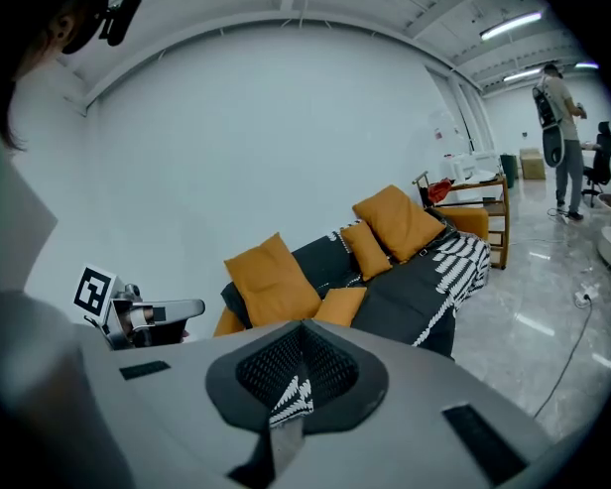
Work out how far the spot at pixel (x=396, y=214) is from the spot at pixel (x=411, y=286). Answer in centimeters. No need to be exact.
around 46 cm

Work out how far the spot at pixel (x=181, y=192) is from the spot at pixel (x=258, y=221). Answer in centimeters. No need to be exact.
around 53 cm

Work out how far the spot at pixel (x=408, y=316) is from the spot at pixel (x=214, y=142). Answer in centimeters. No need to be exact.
around 134 cm

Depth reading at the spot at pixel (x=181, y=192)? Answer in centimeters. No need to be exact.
around 73 cm

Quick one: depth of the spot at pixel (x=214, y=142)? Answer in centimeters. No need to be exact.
around 74 cm

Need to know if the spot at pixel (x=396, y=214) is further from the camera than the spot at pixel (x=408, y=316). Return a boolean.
true

